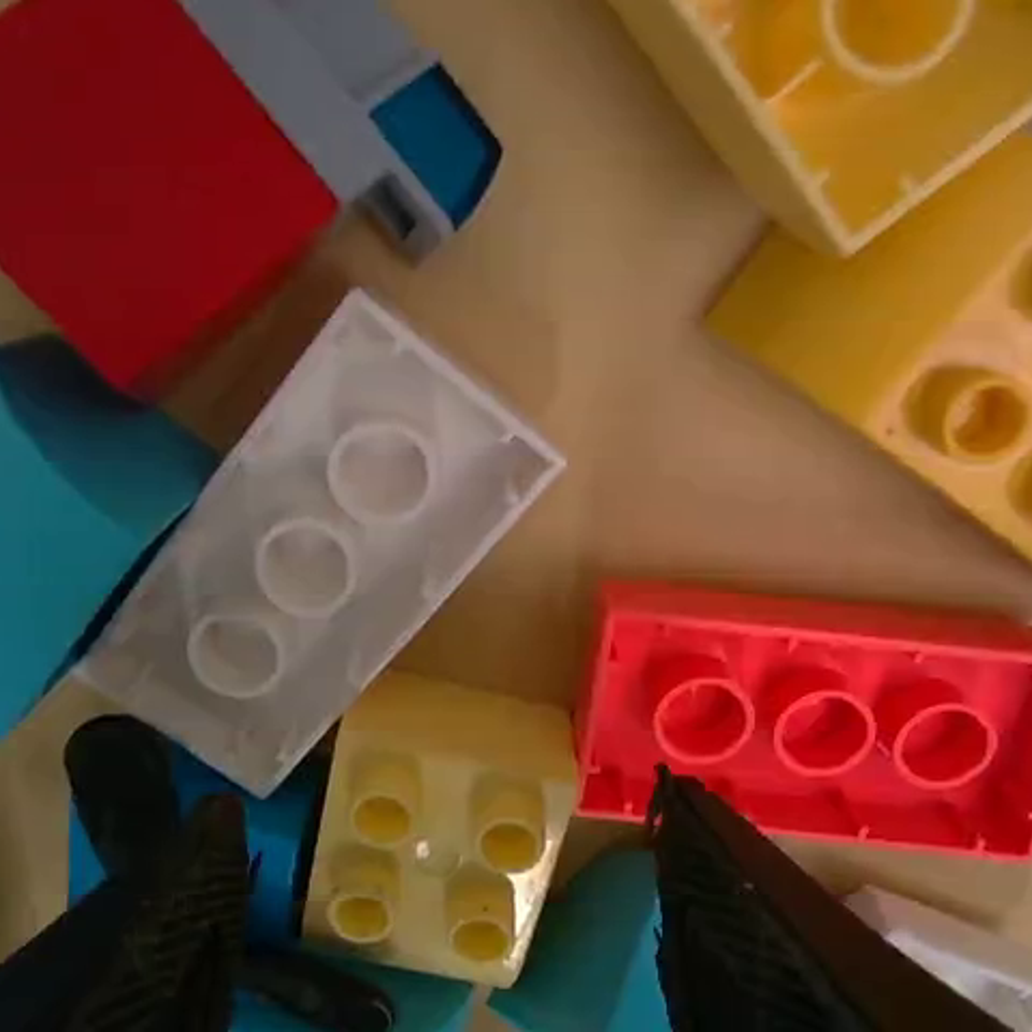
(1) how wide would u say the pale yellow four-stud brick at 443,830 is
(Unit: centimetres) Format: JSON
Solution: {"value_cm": 3.2}
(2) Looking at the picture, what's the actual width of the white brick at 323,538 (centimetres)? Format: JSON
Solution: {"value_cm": 3.3}
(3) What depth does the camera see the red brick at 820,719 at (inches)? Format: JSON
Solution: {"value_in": 4.6}
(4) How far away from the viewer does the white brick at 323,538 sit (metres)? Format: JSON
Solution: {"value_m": 0.107}
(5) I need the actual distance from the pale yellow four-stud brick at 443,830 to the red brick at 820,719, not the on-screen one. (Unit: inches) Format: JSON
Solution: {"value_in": 2.1}
